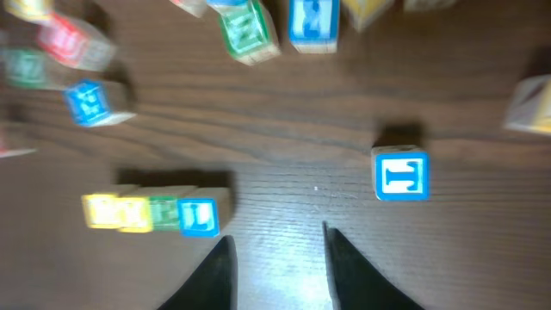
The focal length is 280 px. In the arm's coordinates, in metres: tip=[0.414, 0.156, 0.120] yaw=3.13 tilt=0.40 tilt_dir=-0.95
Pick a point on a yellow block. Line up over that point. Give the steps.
Yellow block: pixel (136, 222)
Where the gripper would land: (313, 180)
Error right in the image ≈ -0.142 m
Error up in the image ≈ -0.038 m
Image right, in the arm's axes = (cos(yaw), sin(yaw)) = (cos(3.13), sin(3.13)) = (-1.000, 0.012)
Image up, in the arm's axes = (-sin(yaw), cos(yaw)) = (-0.012, -1.000)
Move = error right × image right + error up × image up = -0.142 × (-1.000, 0.012) + (-0.038) × (-0.012, -1.000) = (0.142, 0.036) m
Goal = tip + move = (0.414, 0.156) + (0.142, 0.036) = (0.556, 0.192) m
Distance to move = √(0.142² + 0.036²) = 0.146 m
Lined up already (within 0.02 m)? 0.146 ≥ 0.02, so no
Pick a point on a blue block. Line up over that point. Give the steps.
Blue block: pixel (198, 210)
Where the gripper would land: (313, 180)
Error right in the image ≈ -0.083 m
Error up in the image ≈ -0.022 m
Image right, in the arm's axes = (cos(yaw), sin(yaw)) = (cos(3.13), sin(3.13)) = (-1.000, 0.012)
Image up, in the arm's axes = (-sin(yaw), cos(yaw)) = (-0.012, -1.000)
Move = error right × image right + error up × image up = -0.083 × (-1.000, 0.012) + (-0.022) × (-0.012, -1.000) = (0.083, 0.021) m
Goal = tip + move = (0.414, 0.156) + (0.083, 0.021) = (0.497, 0.177) m
Distance to move = √(0.083² + 0.021²) = 0.086 m
Lined up already (within 0.02 m)? 0.086 ≥ 0.02, so no
